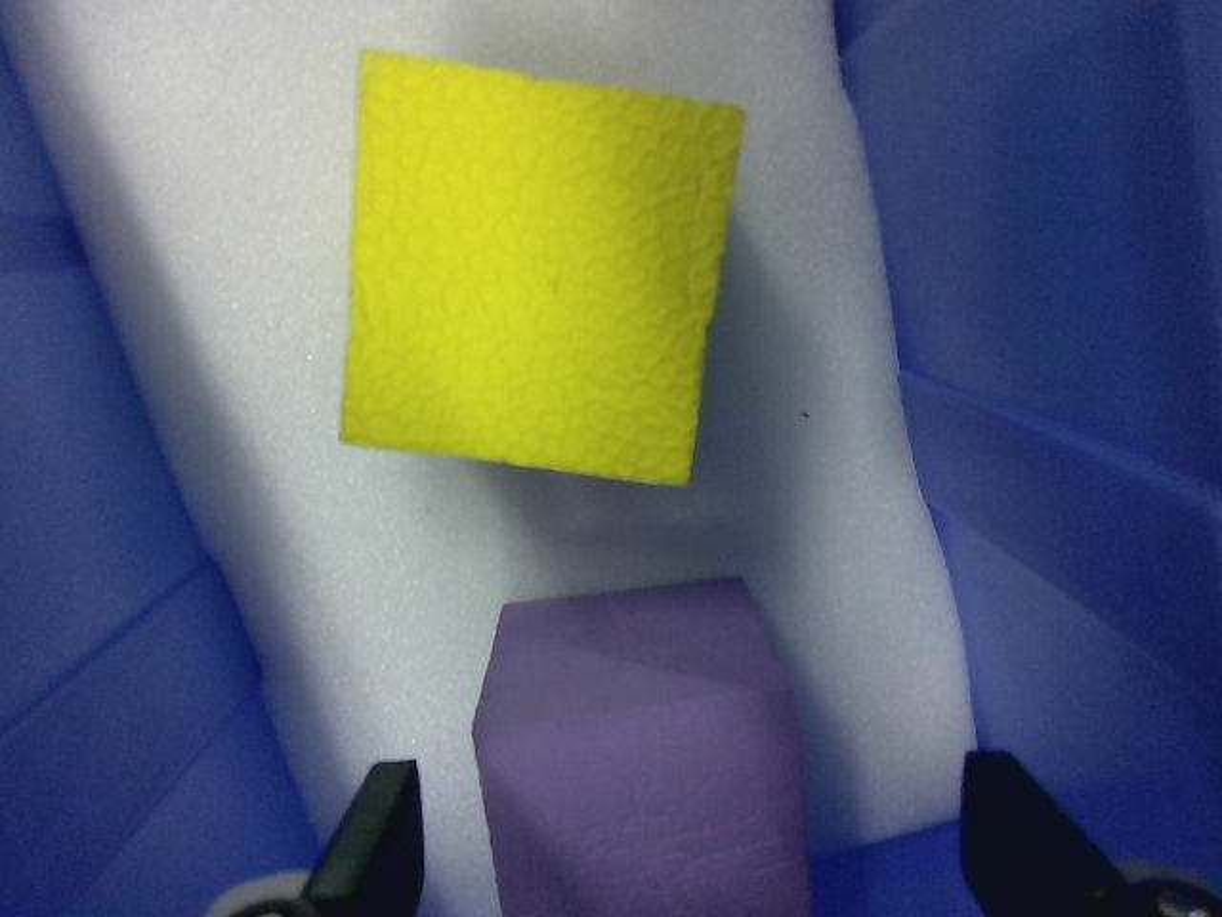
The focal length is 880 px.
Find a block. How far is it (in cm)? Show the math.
Pixel: (541, 218)
Endpoints: (499, 461), (553, 81)
Apparent size = √((553 − 499)² + (461 − 81)²) = 384 px
Physical size ≈ 5.5 cm
Distance from the camera = focal length × physical size ÷ apparent size = 880 × 5.5 ÷ 384 = 12.6 cm
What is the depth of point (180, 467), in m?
0.20
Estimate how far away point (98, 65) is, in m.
0.17
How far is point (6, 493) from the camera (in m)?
0.16
